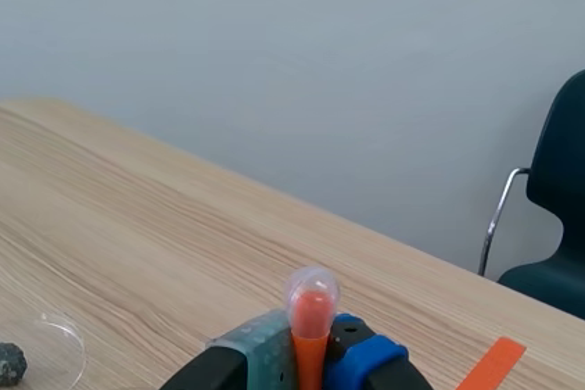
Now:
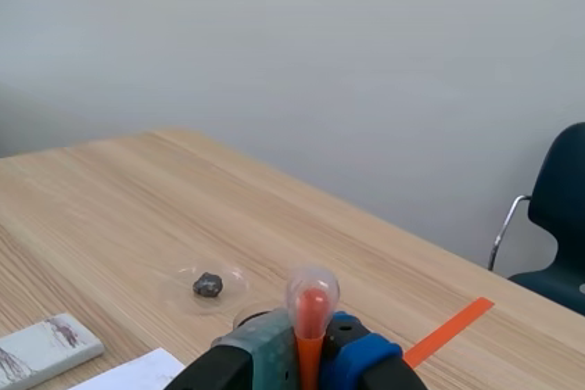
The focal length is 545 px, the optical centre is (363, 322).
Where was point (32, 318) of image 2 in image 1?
out of view
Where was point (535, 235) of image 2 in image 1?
[535, 217]
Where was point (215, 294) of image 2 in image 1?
[12, 382]
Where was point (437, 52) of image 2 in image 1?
out of view
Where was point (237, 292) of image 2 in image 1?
[61, 370]
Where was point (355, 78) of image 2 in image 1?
[289, 23]
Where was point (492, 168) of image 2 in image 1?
[475, 136]
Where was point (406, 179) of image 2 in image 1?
[367, 156]
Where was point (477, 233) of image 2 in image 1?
[459, 220]
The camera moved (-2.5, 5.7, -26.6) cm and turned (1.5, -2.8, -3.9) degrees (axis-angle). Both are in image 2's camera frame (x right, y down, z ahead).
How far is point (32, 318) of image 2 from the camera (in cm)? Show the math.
Same point in image 1: out of view, so can't triangulate
Depth ~ 51.2 cm
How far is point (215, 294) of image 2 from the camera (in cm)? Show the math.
Same point in image 1: (12, 382)
Lens distortion: too large to triangulate
Depth ~ 57.2 cm
